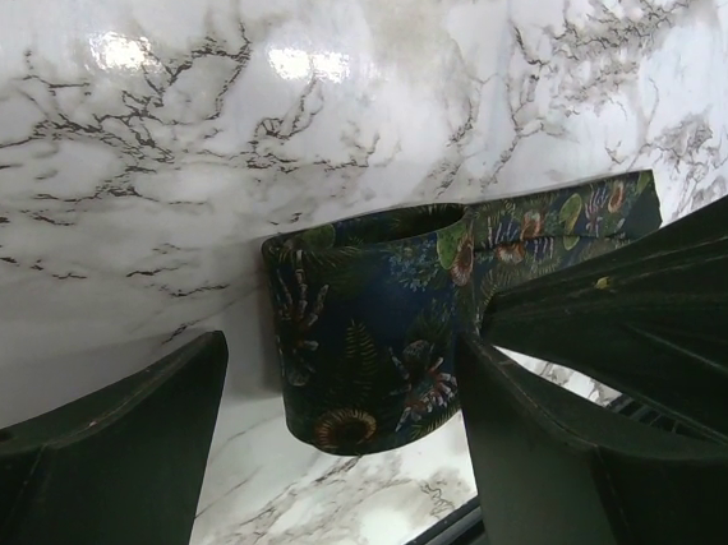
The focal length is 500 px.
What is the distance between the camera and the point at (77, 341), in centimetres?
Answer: 12.8 centimetres.
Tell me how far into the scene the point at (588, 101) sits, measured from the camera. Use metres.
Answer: 0.265 metres.
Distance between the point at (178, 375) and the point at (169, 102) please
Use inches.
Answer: 2.8 inches.
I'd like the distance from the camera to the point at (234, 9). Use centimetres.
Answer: 13.5 centimetres.
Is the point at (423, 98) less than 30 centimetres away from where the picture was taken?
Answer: Yep.
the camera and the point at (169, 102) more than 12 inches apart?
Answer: Nope.
